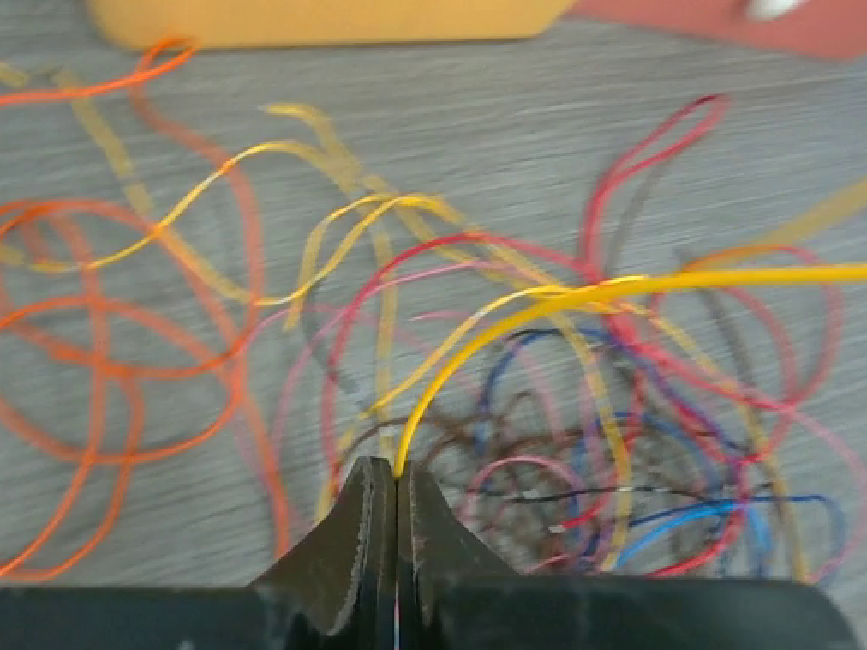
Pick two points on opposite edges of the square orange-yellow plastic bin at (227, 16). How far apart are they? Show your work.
Physical span ≈ 16.9 cm
Edge pixels: (93, 15), (559, 15)
Span in pixels = 559 - 93 = 466 px
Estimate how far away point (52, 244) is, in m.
0.208
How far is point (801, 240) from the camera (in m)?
0.319
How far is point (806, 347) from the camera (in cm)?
31.1
